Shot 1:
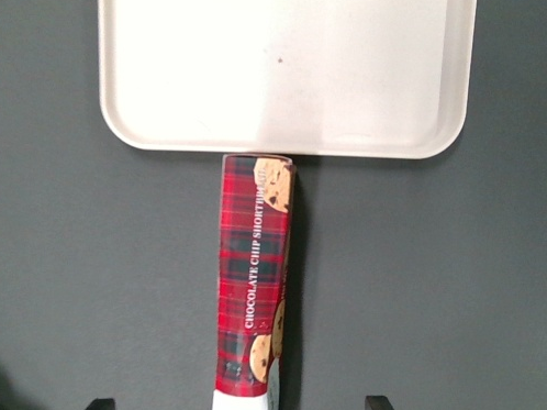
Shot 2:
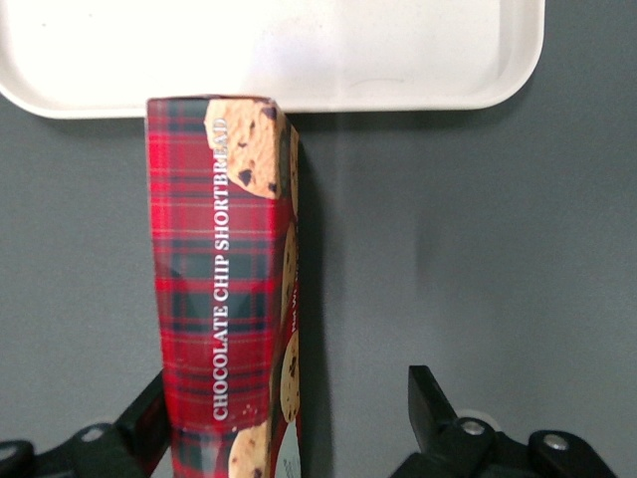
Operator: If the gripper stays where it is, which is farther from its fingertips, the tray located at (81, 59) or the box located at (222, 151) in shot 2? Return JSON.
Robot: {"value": "tray"}
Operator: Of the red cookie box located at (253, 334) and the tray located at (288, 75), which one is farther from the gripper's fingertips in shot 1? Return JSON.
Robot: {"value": "tray"}
